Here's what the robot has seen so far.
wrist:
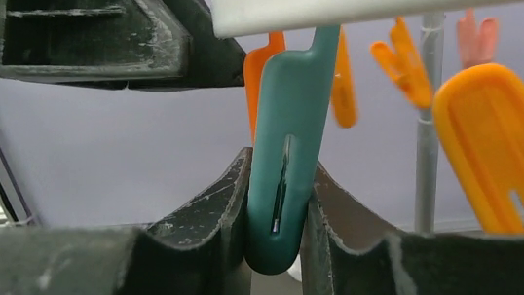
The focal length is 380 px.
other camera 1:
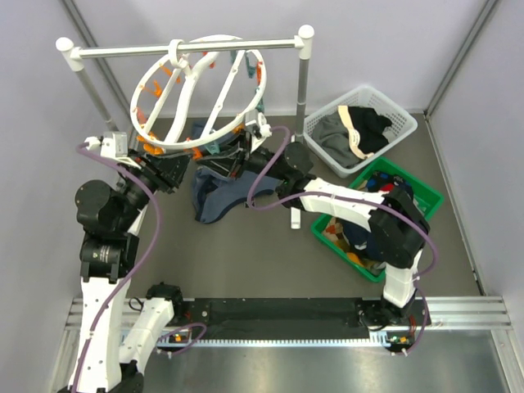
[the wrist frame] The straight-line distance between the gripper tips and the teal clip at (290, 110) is 5.9 cm.
